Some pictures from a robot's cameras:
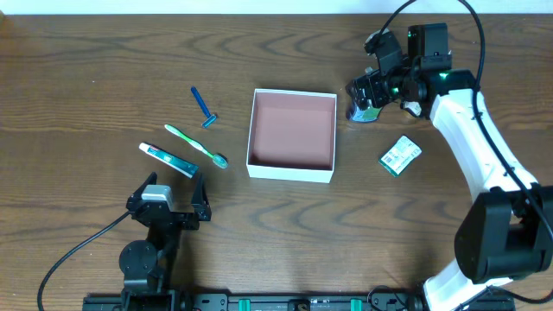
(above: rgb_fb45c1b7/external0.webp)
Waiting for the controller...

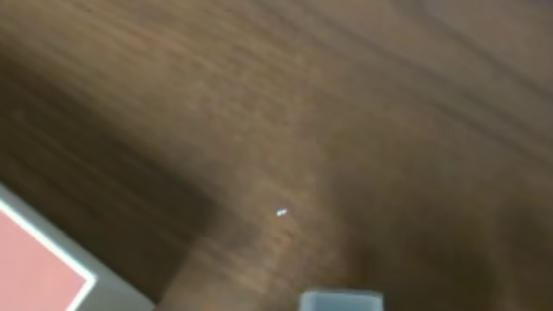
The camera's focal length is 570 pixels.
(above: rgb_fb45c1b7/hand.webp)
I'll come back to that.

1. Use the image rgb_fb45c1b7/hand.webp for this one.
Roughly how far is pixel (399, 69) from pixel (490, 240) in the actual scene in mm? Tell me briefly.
They're about 90 millimeters apart.
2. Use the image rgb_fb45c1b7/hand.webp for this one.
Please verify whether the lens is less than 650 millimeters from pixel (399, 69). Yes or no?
yes
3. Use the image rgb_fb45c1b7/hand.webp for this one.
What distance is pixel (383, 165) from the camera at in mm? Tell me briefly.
273 millimeters or so.
